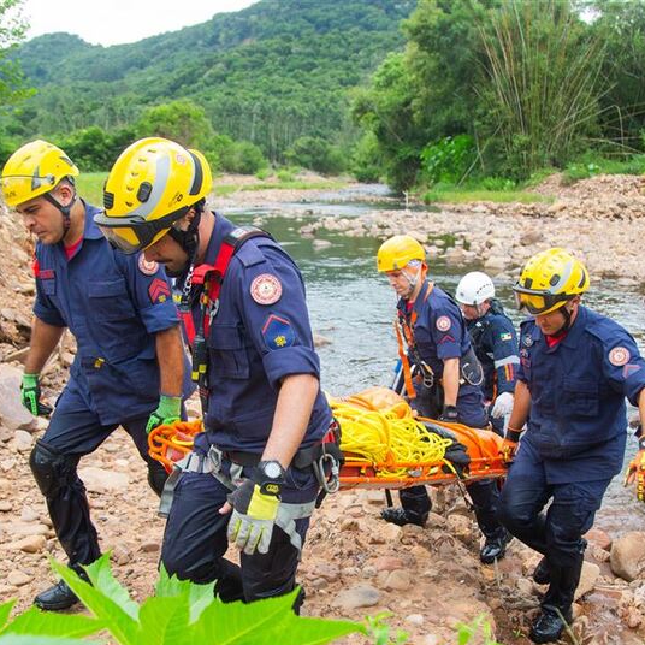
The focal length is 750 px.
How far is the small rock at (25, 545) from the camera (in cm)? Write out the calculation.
Edge pixels: (9, 544), (46, 544)
Real span ≈ 22.3 cm
Span in pixels = 46 - 9 = 37 px
Distance from the camera = focal length · real span / span in pixels = 750 · 22.3 / 37 = 452.0 cm
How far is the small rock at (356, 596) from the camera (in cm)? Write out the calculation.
Edge pixels: (332, 601), (380, 593)
Real span ≈ 26.6 cm
Span in pixels = √((380 - 332)² + (601 - 593)²) = 49 px
Distance from the camera = focal length · real span / span in pixels = 750 · 26.6 / 49 = 407.1 cm
